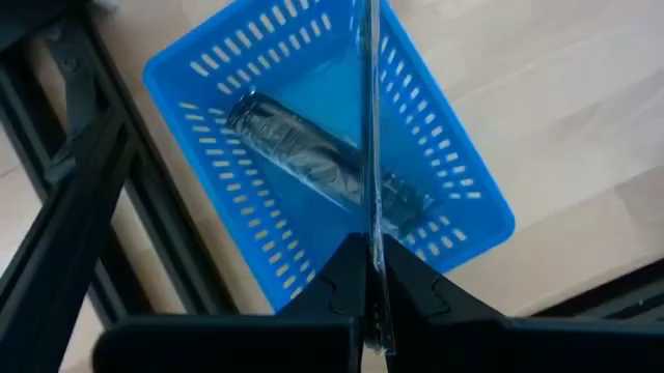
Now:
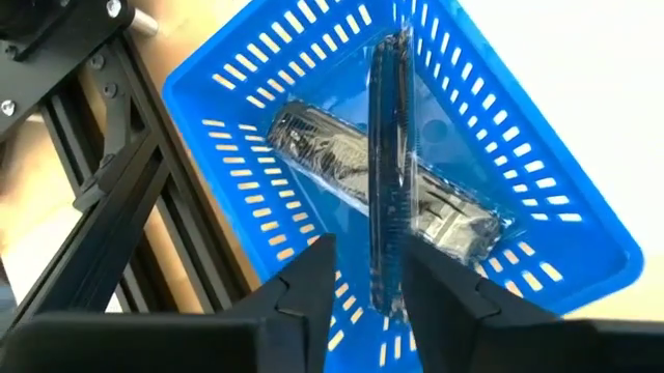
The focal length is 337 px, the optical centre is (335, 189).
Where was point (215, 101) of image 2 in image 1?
[190, 86]
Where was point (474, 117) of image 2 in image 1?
[411, 116]
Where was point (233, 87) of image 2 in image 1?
[207, 74]
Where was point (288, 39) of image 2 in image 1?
[260, 37]
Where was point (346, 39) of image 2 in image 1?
[308, 41]
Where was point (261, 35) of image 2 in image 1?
[238, 31]
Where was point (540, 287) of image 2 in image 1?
[451, 245]
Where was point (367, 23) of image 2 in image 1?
[327, 28]
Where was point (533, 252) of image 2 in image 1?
[449, 222]
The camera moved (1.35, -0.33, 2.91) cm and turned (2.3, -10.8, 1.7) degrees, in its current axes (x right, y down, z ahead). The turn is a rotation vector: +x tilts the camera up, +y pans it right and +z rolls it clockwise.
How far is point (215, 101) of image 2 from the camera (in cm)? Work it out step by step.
Same point in image 1: (190, 86)
Lens distortion: small
With the camera's turn undone = (190, 86) rotated by (-2.3, 10.8, -1.7) degrees = (259, 109)
Parallax in x = 259 − 215 = 44 px
Pixels from centre = 259 − 335 = -76 px
Depth = (focal length × move right − pixels from centre × move ahead) ÷ parallax = (337 × 1.35 − (-76) × 2.91) ÷ 44 = (454.95 − (-221.16)) ÷ 44 = 676.11 ÷ 44 = 15.4 cm
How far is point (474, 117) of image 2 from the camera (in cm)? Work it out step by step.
Same point in image 1: (411, 116)
Lens distortion: small
With the camera's turn undone = (411, 116) rotated by (-2.3, 10.8, -1.7) degrees = (478, 123)
Parallax in y = 123 − 117 = 6 px, too small to triangulate
Depth ≈ 13.9 cm
